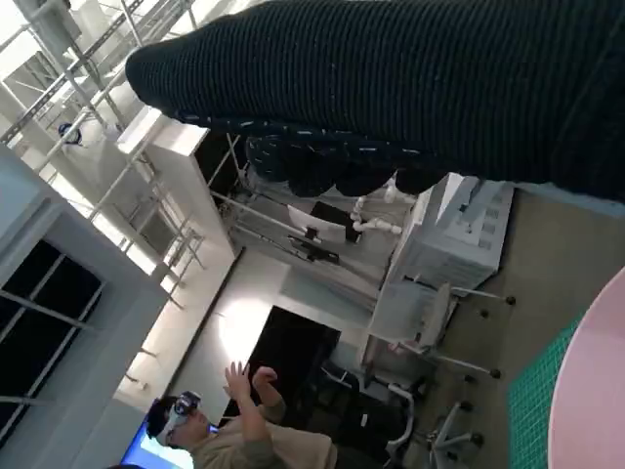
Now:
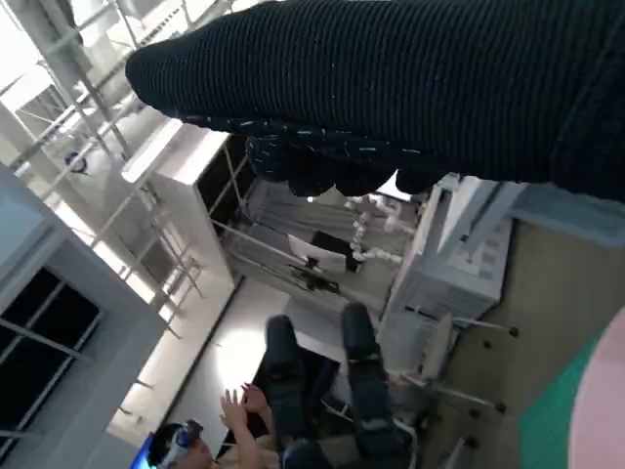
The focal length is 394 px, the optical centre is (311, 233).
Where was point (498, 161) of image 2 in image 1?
on the gripper
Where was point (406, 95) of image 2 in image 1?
on the gripper
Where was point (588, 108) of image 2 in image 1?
on the gripper
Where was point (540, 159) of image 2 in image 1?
on the gripper
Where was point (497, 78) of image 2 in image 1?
on the gripper
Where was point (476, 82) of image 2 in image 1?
on the gripper
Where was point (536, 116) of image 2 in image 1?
on the gripper
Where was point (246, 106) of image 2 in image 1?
on the gripper
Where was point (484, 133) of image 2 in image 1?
on the gripper
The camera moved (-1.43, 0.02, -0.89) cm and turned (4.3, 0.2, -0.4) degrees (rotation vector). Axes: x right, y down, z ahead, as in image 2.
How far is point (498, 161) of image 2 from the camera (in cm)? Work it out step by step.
Match in image 1: it moves with the camera, so can't triangulate
Estimated depth ≈ 6.4 cm
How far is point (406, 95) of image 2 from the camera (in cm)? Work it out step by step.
Match in image 1: it moves with the camera, so can't triangulate
Estimated depth ≈ 6.5 cm
